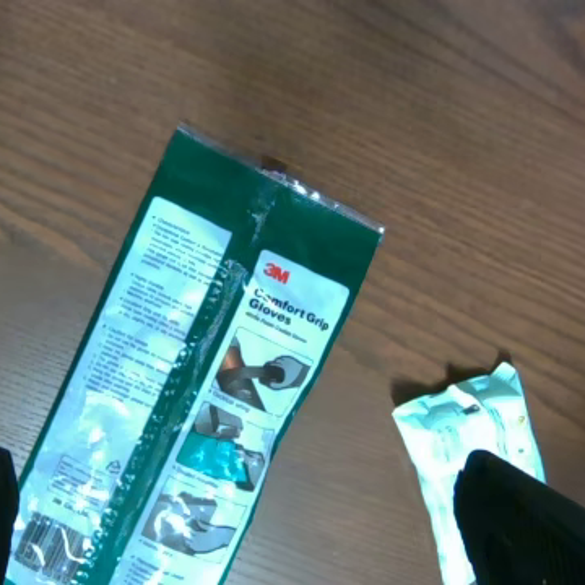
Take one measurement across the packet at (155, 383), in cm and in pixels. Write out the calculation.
Physical size ≈ 12.8 cm
Edges: (80, 349), (278, 439)
Apparent size = sqrt((278 - 80)^2 + (439 - 349)^2) = 217 px
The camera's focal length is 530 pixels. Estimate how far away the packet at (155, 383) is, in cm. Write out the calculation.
Distance from the camera = focal length * physical size / apparent size = 530 * 12.8 / 217 = 31.3 cm
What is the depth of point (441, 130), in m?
0.326
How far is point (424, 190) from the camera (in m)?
0.327
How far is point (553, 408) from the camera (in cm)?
33.9
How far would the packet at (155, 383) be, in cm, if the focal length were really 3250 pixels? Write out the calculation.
Distance from the camera = focal length * physical size / apparent size = 3250 * 12.8 / 217 = 191.7 cm
